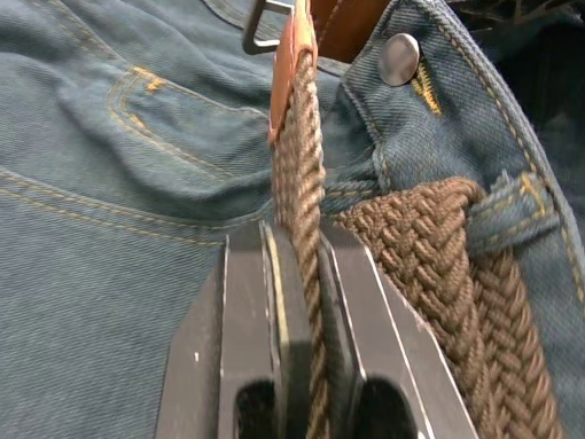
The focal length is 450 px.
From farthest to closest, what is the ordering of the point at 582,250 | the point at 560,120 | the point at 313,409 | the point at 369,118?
the point at 560,120 > the point at 369,118 > the point at 582,250 > the point at 313,409

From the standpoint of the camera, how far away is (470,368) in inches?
3.36

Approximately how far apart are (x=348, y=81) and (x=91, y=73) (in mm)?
104

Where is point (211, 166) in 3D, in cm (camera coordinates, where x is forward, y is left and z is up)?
(15.6, 2.9, 1.8)

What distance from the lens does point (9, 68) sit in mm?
168

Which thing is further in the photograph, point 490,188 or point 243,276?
point 490,188

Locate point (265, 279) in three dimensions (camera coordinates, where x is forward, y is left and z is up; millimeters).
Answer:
(68, 4, -9)

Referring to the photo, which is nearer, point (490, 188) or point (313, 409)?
point (313, 409)

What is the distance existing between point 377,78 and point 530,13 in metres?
0.057

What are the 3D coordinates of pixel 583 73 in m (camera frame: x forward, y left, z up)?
(0.172, -0.109, 0.055)

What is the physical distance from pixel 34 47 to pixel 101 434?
15.6 cm

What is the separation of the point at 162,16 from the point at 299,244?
178 mm

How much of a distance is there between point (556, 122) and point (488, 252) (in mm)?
107

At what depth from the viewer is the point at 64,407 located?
0.111 metres

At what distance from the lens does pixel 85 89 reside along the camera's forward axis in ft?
0.554

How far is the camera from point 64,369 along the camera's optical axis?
0.115 metres

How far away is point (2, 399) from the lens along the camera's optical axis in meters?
0.109

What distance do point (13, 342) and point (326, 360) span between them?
9.4 centimetres

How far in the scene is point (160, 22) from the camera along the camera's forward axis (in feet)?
0.644

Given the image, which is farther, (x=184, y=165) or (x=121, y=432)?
(x=184, y=165)

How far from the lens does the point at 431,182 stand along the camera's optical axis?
112mm

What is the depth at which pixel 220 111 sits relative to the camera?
0.177 m

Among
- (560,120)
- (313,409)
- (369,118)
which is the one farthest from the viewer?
(560,120)
